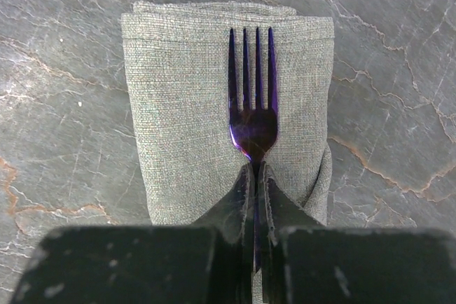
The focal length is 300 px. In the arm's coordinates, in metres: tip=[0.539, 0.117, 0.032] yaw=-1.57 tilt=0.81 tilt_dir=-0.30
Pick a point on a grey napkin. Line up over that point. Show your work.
Grey napkin: pixel (174, 34)
Where the gripper would land: (248, 163)
Offset right in the image ≈ -0.037 m
Offset up in the image ≈ 0.063 m
Image right, in the arm's axes = (cos(yaw), sin(yaw)) = (cos(-1.57), sin(-1.57)) = (0.001, -1.000)
Image up, in the arm's axes = (-sin(yaw), cos(yaw)) = (1.000, 0.001)
Move = offset right * image right + offset up * image up = -0.037 * (0.001, -1.000) + 0.063 * (1.000, 0.001) = (0.063, 0.037) m
New position = tip + move = (0.539, 0.117) + (0.063, 0.037) = (0.602, 0.154) m
Length of the move = sqrt(0.063^2 + 0.037^2) = 0.073 m
Lined up before moving (within 0.02 m)? 0.073 >= 0.02, so no
